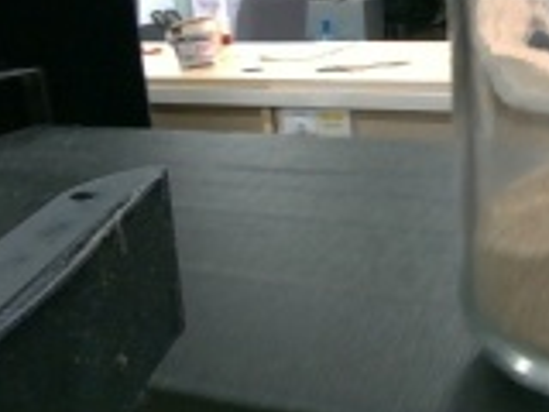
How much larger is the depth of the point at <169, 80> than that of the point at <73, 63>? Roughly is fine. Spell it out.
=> thirty-four centimetres
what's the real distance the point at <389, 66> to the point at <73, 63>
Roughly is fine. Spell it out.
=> sixty-three centimetres
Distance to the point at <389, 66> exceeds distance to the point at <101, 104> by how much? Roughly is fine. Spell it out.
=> twenty-six centimetres
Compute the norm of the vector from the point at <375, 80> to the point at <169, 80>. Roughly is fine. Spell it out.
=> forty-six centimetres
